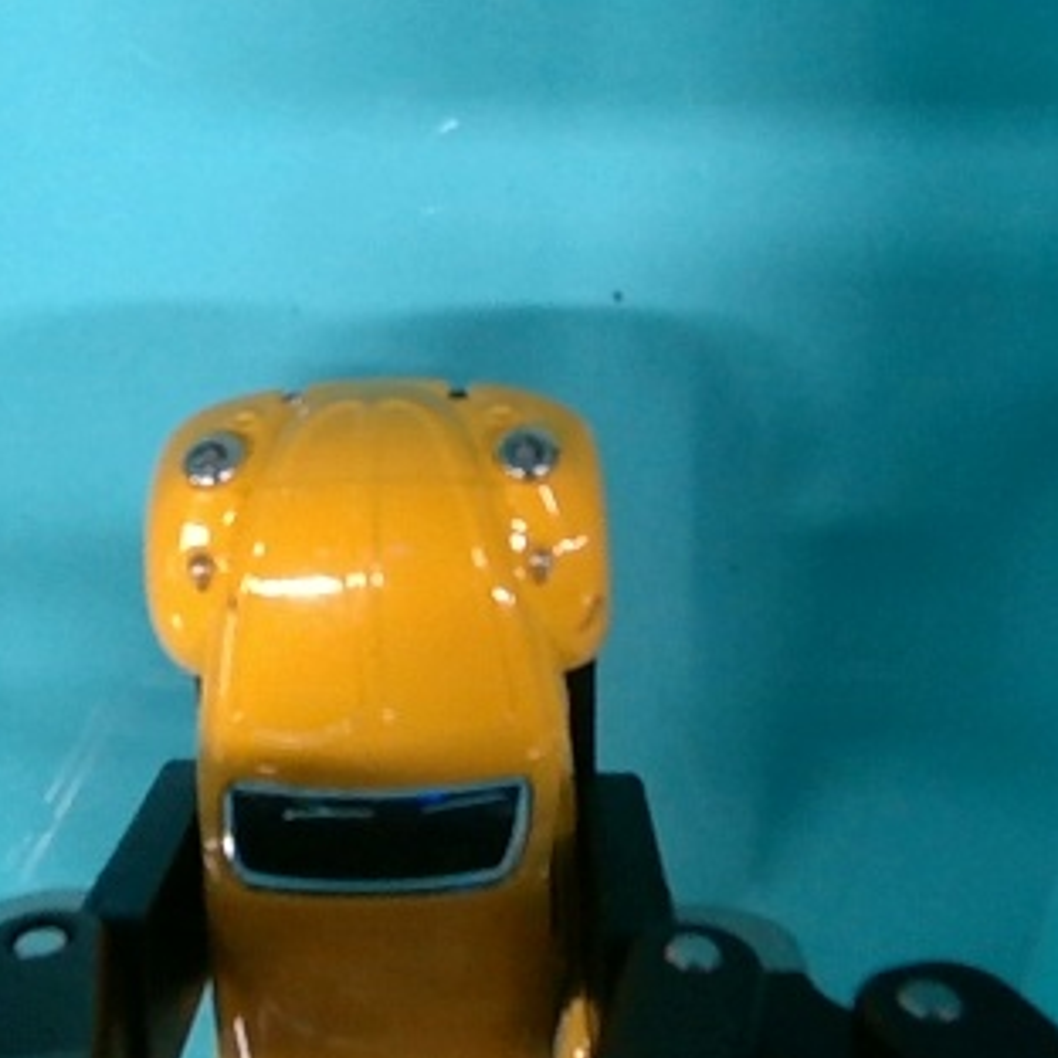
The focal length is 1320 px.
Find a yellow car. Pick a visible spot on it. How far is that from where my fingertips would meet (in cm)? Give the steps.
Where the fingertips would meet: at (399, 887), depth: about 16.4 cm
Yellow car: at (378, 554), depth: about 12.7 cm
Ahead = object depth - fingertip depth = 12.7 - 16.4 = -3.7 cm
Right of the fingertips: about 0.0 cm
Down from the fingertips: about -4.6 cm
Distance = sqrt(ahead^2 + right^2 + down^2) = sqrt((-3.7)^2 + 0.0^2 + (-4.6)^2) = 5.9 cm
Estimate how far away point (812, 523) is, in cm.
19.3
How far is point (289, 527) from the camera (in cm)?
12.9
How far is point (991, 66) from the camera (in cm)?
16.9
